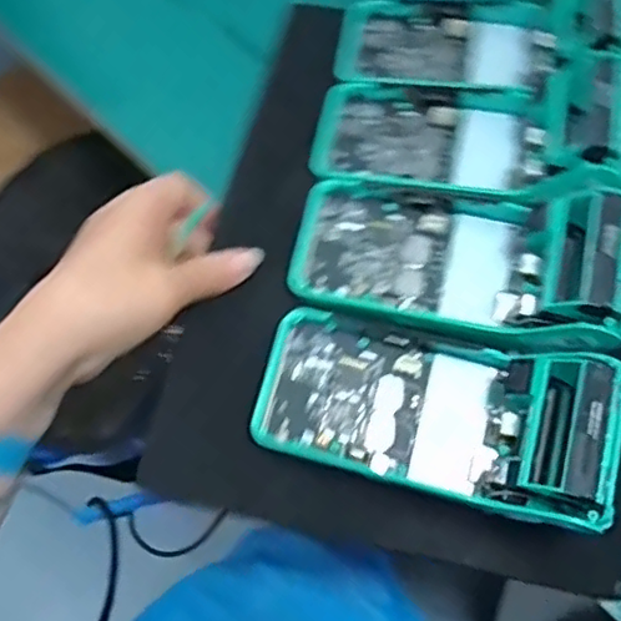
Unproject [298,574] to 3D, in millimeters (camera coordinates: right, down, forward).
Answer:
(-8, 169, 465)

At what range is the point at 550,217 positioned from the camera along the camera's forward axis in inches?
14.55

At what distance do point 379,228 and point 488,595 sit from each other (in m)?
0.319

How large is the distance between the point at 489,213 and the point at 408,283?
0.203ft

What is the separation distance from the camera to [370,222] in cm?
41.4

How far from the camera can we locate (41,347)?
349mm

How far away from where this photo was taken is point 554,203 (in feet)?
1.221

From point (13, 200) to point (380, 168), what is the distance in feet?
1.029

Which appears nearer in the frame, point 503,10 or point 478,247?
point 478,247

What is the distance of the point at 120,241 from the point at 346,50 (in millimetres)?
209

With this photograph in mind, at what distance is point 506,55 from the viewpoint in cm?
46.3

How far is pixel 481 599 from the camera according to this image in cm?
55.4

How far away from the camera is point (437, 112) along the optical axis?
0.445 meters

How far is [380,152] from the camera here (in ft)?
1.437

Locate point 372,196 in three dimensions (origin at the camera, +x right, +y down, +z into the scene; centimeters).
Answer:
(3.6, -6.7, 42.0)

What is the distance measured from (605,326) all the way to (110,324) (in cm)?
24.0

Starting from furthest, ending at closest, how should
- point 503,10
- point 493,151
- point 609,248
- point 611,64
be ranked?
point 503,10, point 493,151, point 611,64, point 609,248

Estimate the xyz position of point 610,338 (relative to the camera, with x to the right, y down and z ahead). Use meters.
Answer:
(0.143, 0.013, 0.341)

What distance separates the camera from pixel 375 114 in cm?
44.9

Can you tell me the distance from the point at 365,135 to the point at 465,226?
0.089 meters

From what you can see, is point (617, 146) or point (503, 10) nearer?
point (617, 146)

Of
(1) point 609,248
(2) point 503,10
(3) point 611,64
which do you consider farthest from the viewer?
(2) point 503,10

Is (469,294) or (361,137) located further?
(361,137)
